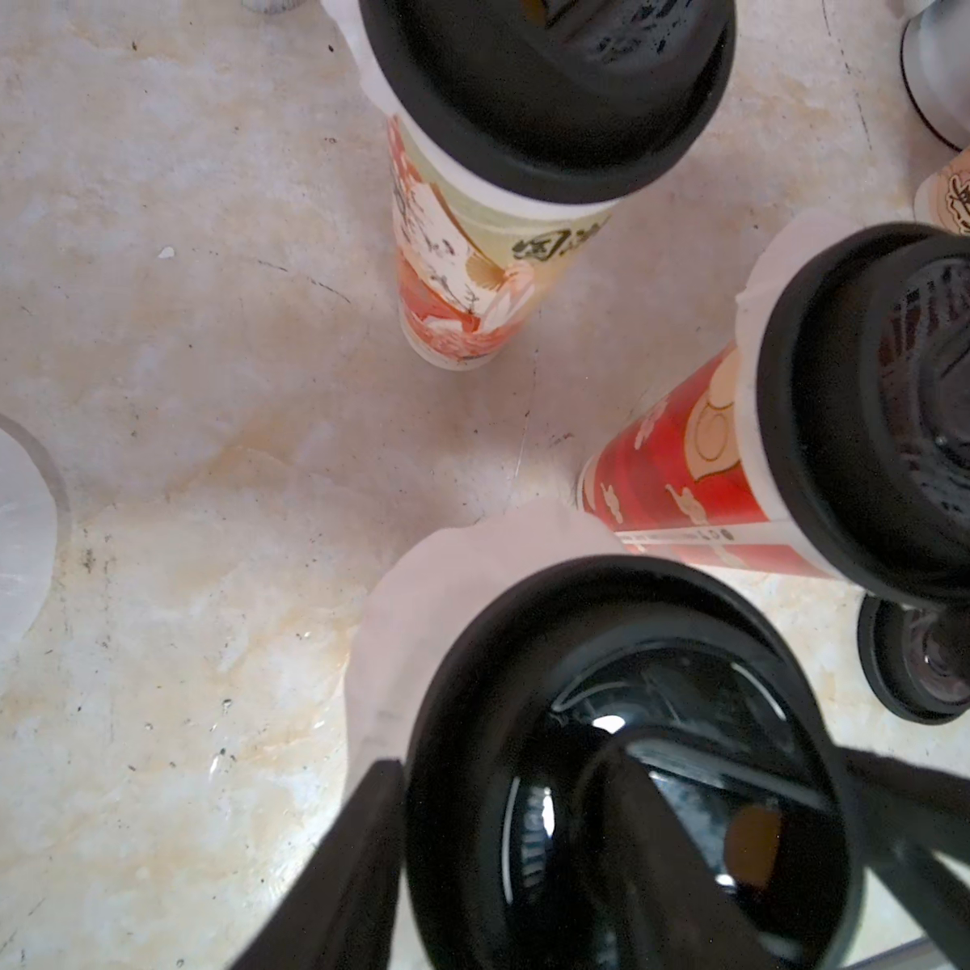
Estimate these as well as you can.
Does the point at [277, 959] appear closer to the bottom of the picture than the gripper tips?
Yes

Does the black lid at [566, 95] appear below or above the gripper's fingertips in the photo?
Above

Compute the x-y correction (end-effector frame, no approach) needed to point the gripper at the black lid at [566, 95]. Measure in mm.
Right: 13 millimetres and up: 103 millimetres

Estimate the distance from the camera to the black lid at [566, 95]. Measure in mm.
108 millimetres

